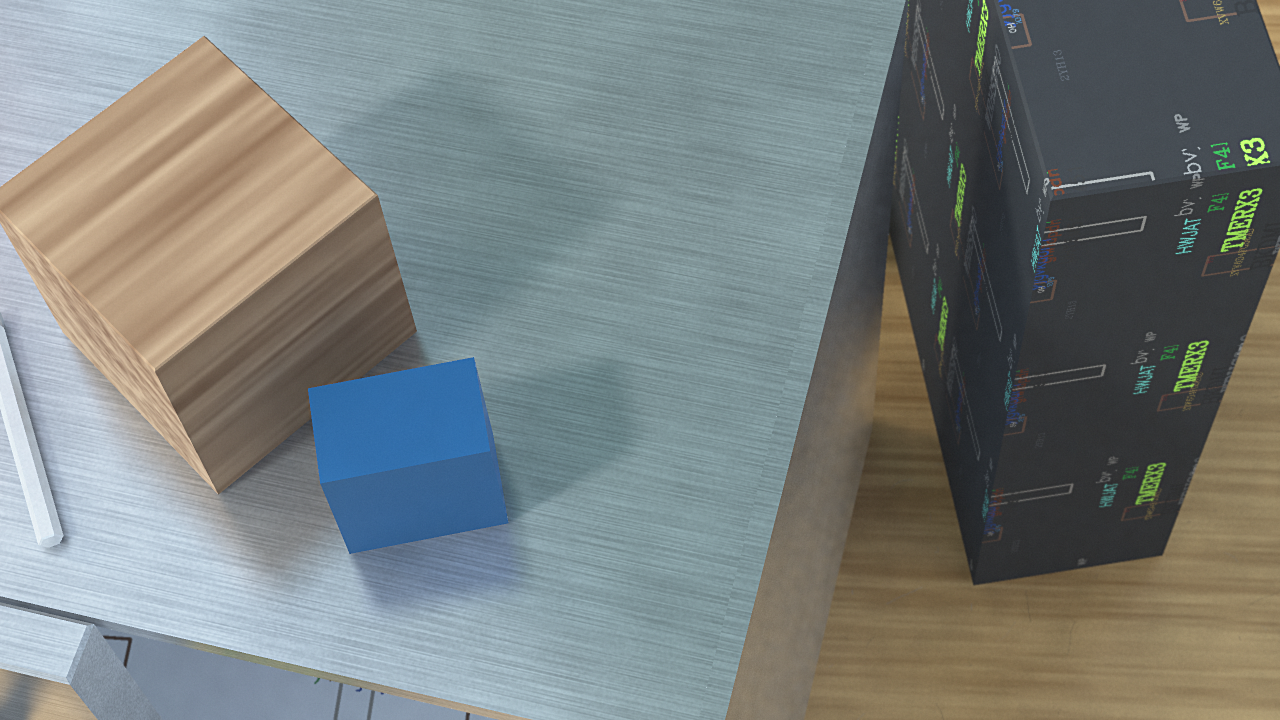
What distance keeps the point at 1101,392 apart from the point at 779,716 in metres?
0.125

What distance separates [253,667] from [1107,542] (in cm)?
26.9

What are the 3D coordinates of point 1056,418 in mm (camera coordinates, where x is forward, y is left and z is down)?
(621, -116, 16)

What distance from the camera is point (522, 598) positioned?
0.470 m

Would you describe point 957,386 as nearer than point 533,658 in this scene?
No

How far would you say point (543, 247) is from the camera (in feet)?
1.677

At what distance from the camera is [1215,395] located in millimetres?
624

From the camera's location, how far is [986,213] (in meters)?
0.600

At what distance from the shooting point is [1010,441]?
630 millimetres

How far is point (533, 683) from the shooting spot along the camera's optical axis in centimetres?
46.1

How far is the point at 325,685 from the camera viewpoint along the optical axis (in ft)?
2.206

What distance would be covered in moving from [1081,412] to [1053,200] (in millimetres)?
117

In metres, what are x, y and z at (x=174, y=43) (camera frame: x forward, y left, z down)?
(0.545, 0.114, -0.077)

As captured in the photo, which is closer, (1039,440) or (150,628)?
(150,628)

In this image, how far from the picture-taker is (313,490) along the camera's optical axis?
1.590ft

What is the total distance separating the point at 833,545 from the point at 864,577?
0.053 m

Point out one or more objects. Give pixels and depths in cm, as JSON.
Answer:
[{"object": "block", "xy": [407, 455], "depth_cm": 44.8}]

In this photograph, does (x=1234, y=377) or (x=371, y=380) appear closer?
(x=371, y=380)
